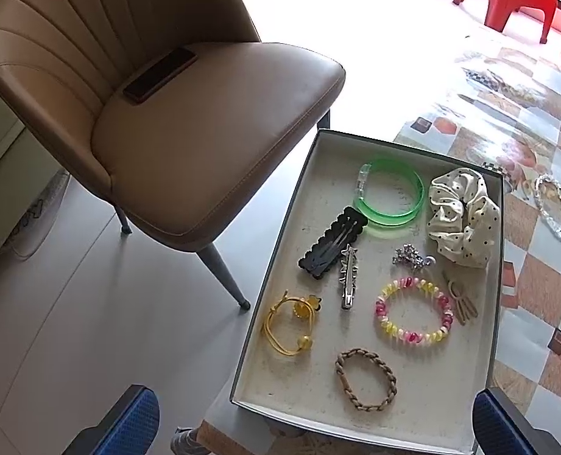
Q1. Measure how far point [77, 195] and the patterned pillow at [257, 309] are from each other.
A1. This photo doesn't show any patterned pillow.

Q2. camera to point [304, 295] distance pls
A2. That's 34.9 centimetres.

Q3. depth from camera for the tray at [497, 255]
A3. Around 32.6 centimetres.

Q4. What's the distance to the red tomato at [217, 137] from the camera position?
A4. I can't see the red tomato here.

